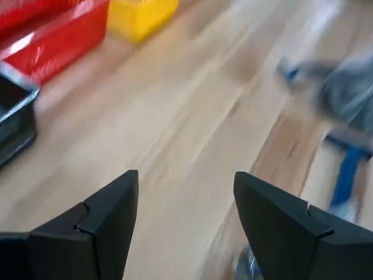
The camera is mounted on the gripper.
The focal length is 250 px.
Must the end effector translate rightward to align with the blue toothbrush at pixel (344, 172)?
yes
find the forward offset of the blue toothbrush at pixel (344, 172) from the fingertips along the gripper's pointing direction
Still 0.090 meters.
